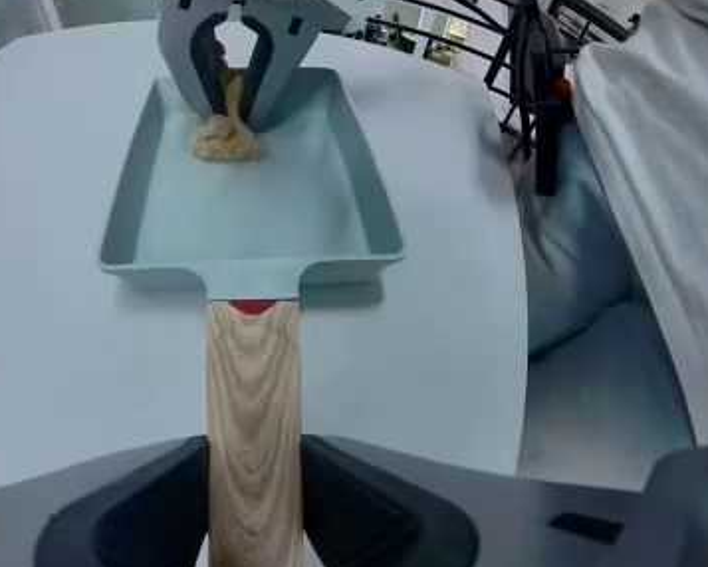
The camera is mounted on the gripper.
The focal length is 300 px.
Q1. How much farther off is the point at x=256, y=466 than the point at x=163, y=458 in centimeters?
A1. around 2 cm

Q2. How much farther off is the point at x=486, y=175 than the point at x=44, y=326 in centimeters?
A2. around 18 cm

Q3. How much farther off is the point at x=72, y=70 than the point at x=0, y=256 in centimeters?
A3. around 11 cm

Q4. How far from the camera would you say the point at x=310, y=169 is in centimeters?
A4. around 22 cm

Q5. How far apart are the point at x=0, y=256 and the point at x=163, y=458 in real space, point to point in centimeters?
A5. around 21 cm

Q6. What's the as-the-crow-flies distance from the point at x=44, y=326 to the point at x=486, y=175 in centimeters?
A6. around 38 cm

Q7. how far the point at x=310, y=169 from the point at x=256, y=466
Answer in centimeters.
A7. around 20 cm

